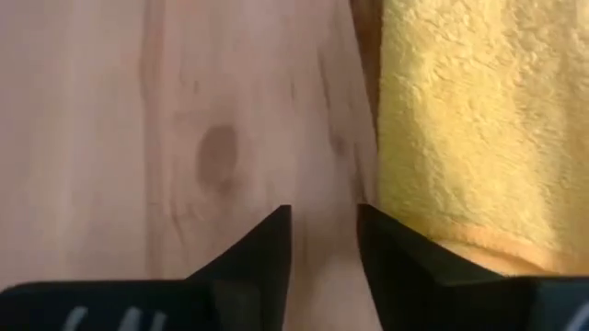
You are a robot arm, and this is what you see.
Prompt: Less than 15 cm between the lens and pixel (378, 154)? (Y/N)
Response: Y.

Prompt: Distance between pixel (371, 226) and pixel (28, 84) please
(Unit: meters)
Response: Approx. 0.150 m.

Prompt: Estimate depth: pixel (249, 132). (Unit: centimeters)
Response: Approx. 11.6 cm.

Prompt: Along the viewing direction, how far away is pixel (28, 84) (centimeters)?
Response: Approx. 12.5 cm.

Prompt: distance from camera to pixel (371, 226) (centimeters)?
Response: Approx. 9.0 cm.

